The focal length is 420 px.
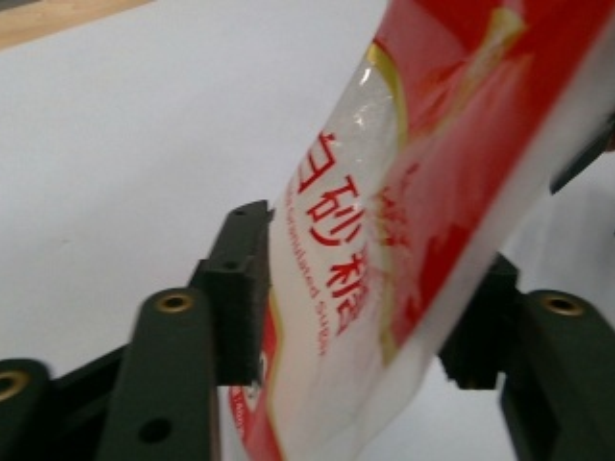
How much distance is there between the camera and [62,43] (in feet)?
1.05

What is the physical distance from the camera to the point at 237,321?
0.08 metres

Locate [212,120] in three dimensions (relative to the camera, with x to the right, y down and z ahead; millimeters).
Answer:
(-71, -82, 308)

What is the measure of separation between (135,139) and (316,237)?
19.4 centimetres

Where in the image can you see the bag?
(371, 193)

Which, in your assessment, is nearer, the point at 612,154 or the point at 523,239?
the point at 523,239

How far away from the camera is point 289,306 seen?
14.1cm

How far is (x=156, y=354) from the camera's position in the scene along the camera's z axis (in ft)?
0.20

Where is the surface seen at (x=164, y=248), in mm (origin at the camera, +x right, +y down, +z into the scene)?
(-79, 10, 229)

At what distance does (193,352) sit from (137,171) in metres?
0.22

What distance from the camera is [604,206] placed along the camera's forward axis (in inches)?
14.66

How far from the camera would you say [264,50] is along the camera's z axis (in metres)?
0.39

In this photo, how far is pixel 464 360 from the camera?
0.08m

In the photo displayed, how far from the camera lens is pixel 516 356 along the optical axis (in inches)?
2.96

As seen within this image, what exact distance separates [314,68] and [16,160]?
25.7cm

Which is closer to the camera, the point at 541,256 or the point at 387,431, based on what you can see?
the point at 387,431

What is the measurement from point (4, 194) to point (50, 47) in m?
0.15

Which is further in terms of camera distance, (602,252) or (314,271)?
(602,252)
